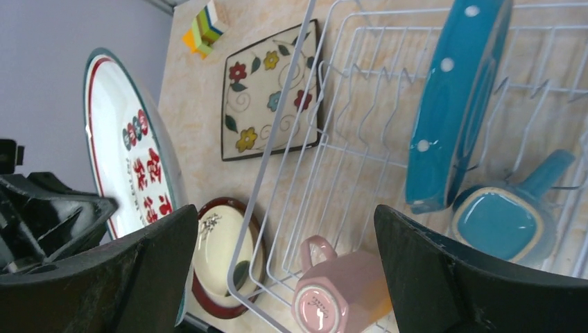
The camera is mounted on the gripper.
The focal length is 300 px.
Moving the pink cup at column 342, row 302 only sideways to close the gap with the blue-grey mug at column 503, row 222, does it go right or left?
Right.
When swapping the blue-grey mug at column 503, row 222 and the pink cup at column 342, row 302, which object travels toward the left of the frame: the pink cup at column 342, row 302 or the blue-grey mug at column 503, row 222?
The blue-grey mug.
